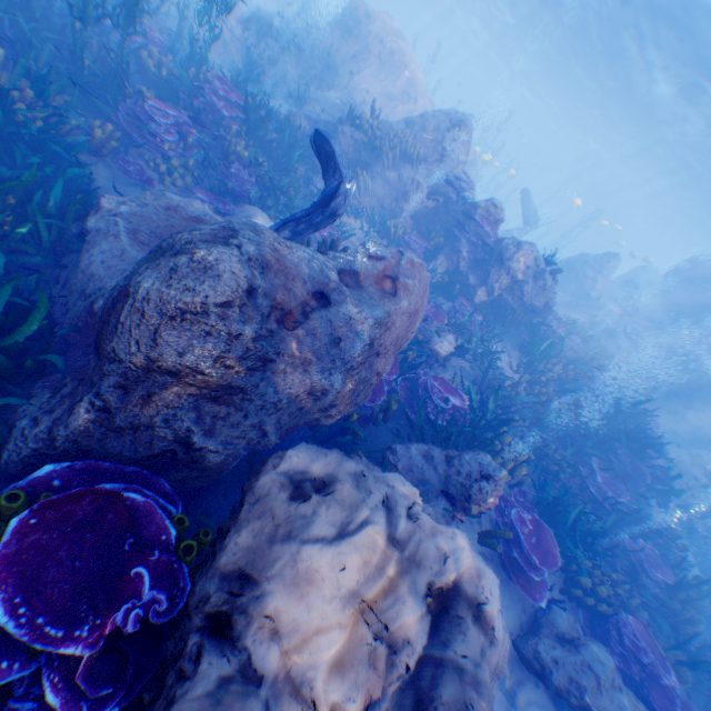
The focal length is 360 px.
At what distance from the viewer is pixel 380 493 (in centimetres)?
288

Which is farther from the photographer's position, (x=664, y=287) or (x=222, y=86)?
(x=664, y=287)

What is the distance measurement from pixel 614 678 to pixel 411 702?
5.09 m

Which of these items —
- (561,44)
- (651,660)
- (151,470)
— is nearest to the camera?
(151,470)

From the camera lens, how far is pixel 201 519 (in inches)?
152

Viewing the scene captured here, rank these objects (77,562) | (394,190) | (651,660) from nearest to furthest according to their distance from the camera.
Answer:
(77,562) < (651,660) < (394,190)

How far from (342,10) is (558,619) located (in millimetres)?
25438

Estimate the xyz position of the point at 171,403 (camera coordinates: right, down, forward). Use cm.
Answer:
(-180, 47, 348)

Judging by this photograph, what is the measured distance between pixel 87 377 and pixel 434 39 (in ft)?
301

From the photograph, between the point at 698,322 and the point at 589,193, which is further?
the point at 589,193

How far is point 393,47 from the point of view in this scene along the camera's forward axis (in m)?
17.9

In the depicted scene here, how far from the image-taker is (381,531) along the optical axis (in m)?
2.67

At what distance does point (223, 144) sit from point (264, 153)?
1.29 m

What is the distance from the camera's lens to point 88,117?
7.68 metres

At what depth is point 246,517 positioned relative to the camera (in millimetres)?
2547

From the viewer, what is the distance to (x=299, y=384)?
14.7 ft

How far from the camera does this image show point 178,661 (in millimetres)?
2354

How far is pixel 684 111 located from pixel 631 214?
30.3 metres

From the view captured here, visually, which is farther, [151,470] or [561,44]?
[561,44]

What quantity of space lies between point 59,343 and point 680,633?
13281mm

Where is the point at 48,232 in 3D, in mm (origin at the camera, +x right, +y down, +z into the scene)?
(-4432, -1771, 5129)

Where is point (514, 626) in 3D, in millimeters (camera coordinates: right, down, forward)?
(2750, 4667, 6133)

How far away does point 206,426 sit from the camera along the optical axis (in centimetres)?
367
